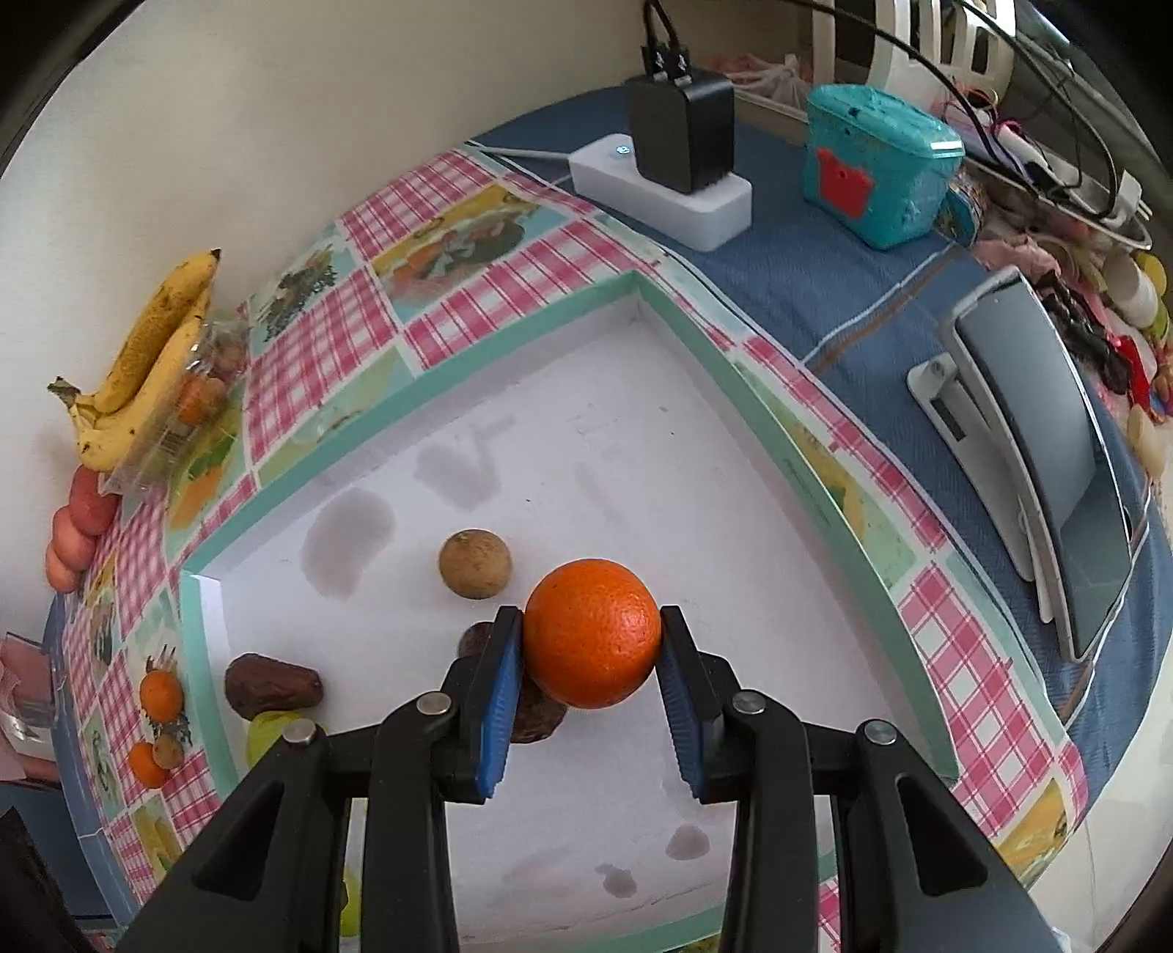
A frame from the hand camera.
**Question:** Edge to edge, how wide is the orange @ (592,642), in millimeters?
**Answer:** 31 mm, roughly.

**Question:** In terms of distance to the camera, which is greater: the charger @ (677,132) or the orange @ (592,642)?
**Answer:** It's the charger.

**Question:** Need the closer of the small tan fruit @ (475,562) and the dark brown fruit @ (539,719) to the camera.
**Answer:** It's the dark brown fruit.

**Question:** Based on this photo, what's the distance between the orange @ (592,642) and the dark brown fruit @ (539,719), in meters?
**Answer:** About 0.05 m.

